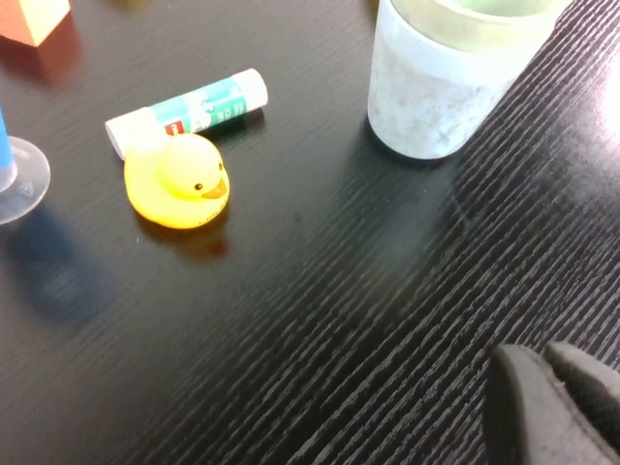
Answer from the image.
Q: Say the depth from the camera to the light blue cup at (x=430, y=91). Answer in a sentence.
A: That's 10.4 inches.
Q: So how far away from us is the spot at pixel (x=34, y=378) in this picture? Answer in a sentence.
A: It's roughly 9.4 inches from the lens.
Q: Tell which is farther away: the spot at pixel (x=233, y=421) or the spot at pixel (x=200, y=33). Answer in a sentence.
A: The spot at pixel (x=200, y=33) sits farther back.
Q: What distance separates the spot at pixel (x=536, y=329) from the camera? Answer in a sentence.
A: I'd estimate 10.7 inches.
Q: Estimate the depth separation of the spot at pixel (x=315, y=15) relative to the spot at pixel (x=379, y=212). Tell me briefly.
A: About 3.1 inches further away.
